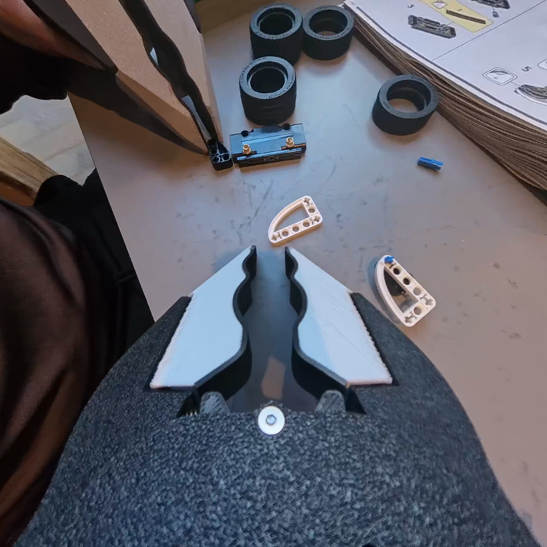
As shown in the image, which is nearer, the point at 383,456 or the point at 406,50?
the point at 383,456

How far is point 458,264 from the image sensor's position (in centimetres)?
14.8

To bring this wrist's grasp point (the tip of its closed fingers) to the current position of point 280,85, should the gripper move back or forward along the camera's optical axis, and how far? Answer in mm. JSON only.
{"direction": "forward", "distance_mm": 32}

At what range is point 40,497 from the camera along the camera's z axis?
17.7cm

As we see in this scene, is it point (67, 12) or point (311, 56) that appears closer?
point (67, 12)

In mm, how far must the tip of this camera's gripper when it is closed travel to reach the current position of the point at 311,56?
184

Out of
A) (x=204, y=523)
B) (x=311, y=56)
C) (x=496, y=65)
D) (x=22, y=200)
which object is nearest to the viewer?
(x=204, y=523)

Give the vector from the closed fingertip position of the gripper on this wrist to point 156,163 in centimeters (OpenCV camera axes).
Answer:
(-9.4, -7.5, 3.2)

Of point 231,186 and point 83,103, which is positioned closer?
point 231,186

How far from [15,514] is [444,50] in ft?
1.530

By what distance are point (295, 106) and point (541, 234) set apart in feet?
0.645

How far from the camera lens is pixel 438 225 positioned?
0.155 m

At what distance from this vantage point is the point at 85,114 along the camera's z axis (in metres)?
0.202

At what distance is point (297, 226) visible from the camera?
16.0 centimetres

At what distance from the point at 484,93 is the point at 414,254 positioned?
11.9 centimetres

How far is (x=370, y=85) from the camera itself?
0.621ft

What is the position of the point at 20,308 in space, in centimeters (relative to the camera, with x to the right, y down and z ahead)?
(-18.3, 2.6, 16.5)

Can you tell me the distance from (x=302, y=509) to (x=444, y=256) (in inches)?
6.38

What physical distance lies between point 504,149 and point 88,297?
358mm

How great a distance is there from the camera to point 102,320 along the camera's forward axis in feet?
0.750

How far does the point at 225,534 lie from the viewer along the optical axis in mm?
37

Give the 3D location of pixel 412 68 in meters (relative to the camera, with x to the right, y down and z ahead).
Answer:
(0.107, -0.159, 0.177)

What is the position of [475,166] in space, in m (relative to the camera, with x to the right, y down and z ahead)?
(0.145, -0.076, 0.164)

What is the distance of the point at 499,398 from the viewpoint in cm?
12.8

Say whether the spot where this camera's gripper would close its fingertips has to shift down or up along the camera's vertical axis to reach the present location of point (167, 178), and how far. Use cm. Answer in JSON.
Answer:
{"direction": "up", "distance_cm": 6.1}

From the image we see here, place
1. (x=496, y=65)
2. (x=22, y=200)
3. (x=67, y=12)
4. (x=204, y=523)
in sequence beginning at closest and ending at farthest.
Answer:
1. (x=204, y=523)
2. (x=67, y=12)
3. (x=496, y=65)
4. (x=22, y=200)

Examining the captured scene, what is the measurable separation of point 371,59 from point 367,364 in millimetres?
252
